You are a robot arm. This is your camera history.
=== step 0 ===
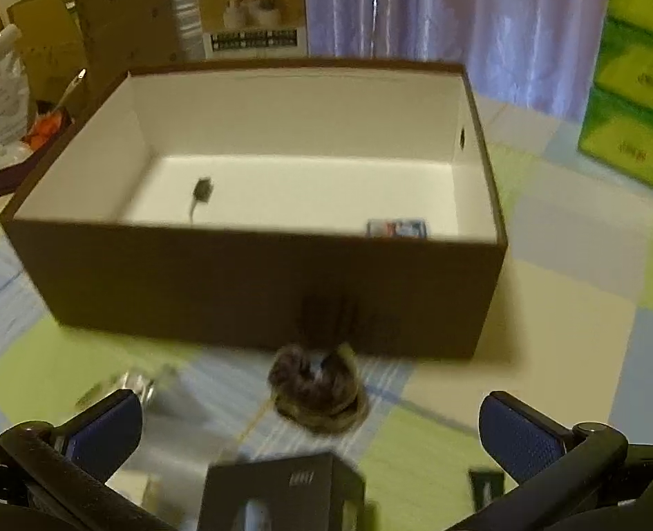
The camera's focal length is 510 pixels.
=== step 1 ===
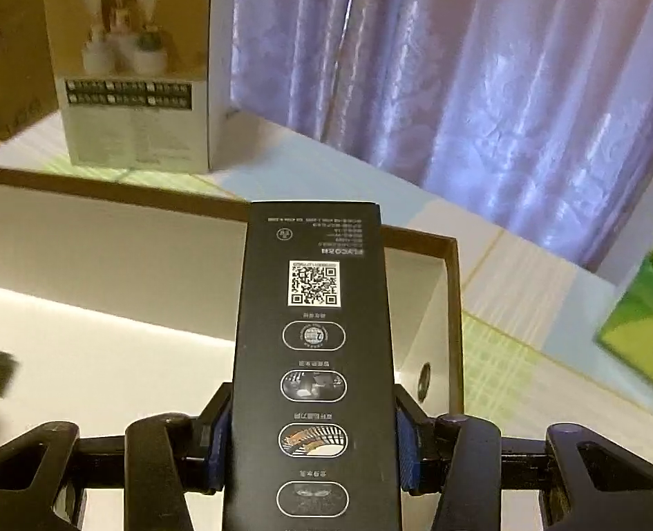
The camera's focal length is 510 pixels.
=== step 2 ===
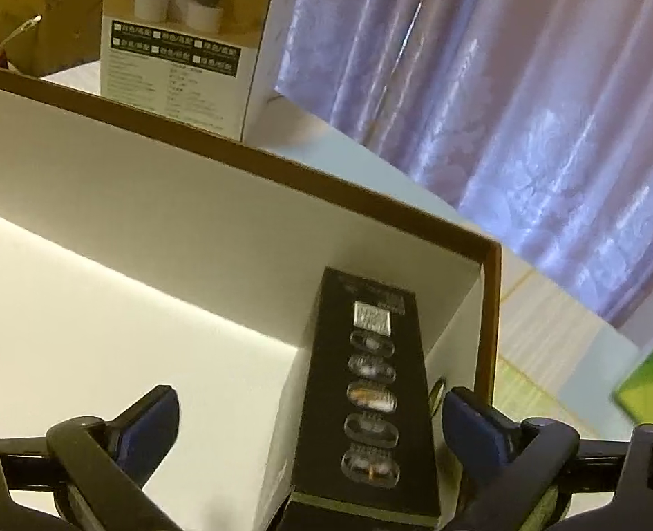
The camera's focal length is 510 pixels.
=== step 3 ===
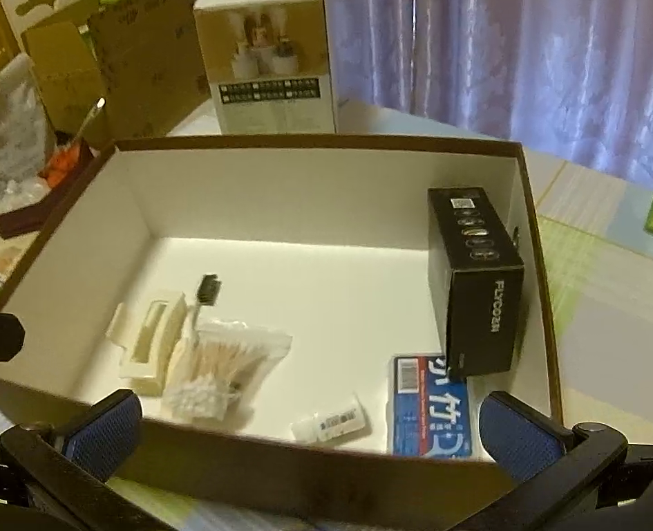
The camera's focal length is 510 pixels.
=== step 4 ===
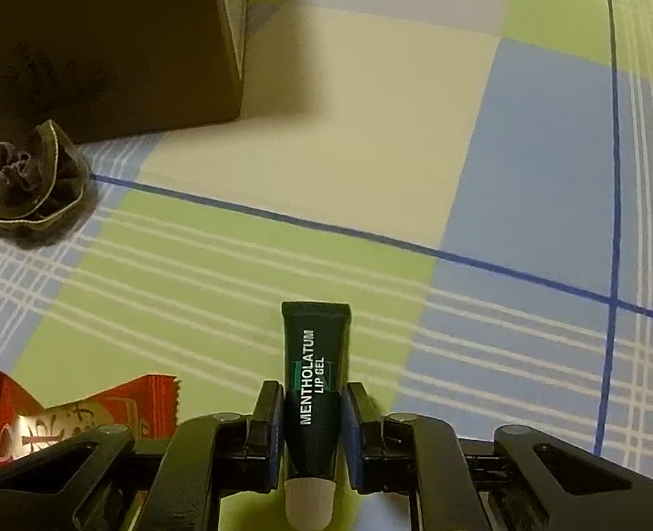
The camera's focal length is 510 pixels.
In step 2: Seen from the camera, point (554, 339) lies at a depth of 14 inches.
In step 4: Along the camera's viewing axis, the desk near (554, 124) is 10 inches out.
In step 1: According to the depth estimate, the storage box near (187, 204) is 10 inches from the camera.
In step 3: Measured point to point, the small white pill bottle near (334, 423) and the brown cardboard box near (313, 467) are 4 inches apart.
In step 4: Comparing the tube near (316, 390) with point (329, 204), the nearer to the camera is the tube near (316, 390).
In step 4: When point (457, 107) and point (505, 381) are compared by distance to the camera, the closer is point (505, 381).
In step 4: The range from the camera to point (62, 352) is 7 inches.
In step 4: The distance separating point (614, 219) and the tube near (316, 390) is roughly 6 inches.
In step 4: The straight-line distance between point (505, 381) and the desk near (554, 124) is 6 inches.
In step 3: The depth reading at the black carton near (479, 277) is 11 inches.
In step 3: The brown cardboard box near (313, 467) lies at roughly 9 inches from the camera.
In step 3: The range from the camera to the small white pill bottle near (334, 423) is 13 inches.
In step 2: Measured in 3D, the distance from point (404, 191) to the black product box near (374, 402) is 12 inches.
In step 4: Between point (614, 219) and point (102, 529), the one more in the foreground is point (102, 529).
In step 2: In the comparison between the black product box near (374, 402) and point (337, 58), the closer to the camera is the black product box near (374, 402).
